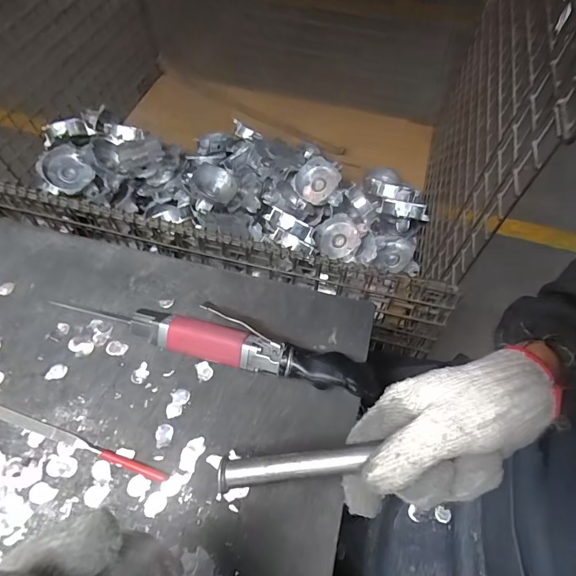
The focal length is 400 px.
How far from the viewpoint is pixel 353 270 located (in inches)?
31.07

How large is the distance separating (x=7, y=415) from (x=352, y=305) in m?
0.33

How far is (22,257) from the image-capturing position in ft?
1.45

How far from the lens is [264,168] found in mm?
1100

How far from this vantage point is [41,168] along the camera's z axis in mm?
1132

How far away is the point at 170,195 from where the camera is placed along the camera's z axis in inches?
46.95

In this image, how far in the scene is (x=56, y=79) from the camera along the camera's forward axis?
128.2cm

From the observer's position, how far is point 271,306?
0.41m

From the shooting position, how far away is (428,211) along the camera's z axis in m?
1.24

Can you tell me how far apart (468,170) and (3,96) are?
4.043ft

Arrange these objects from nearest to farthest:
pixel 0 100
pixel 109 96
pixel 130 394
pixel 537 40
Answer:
pixel 130 394
pixel 537 40
pixel 0 100
pixel 109 96

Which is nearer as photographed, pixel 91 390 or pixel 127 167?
pixel 91 390

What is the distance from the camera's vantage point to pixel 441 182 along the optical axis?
113.1cm

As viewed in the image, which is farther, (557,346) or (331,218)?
(331,218)

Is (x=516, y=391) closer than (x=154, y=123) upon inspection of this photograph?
Yes

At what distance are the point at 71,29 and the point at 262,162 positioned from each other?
78.1cm

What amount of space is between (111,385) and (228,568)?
0.604 feet

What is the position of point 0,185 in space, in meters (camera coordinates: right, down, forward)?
(-0.629, -0.225, 0.900)

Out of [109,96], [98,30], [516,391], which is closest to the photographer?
[516,391]

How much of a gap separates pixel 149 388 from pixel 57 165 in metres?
1.05

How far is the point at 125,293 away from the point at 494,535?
1.313 ft

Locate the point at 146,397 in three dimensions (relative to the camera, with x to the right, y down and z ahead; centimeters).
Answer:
(-12.8, 9.9, 37.0)

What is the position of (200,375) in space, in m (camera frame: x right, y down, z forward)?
(-0.081, 0.082, 0.378)
